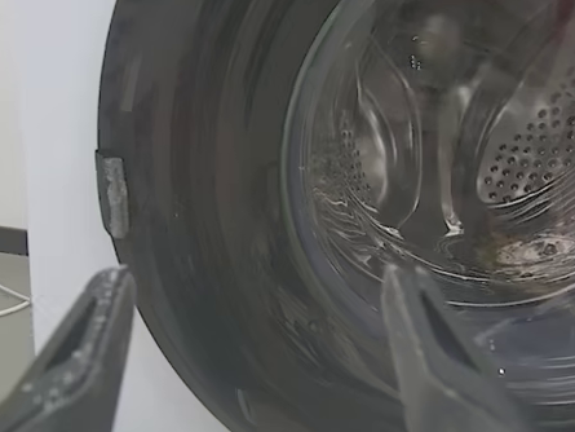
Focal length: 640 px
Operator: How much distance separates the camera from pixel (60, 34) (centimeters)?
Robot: 35.2
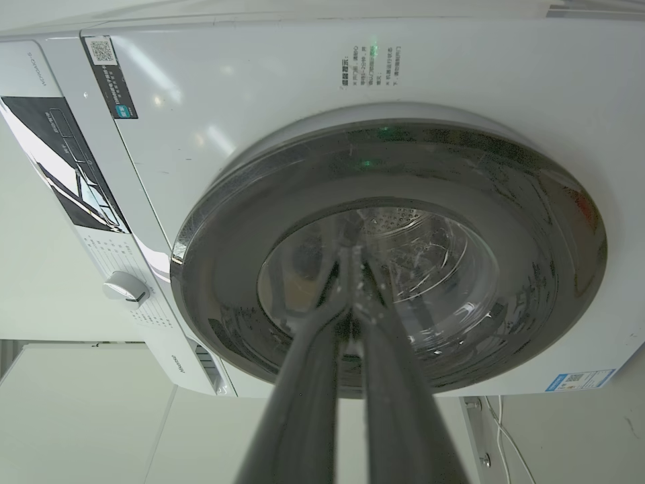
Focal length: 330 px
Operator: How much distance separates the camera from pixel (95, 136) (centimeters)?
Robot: 31.4
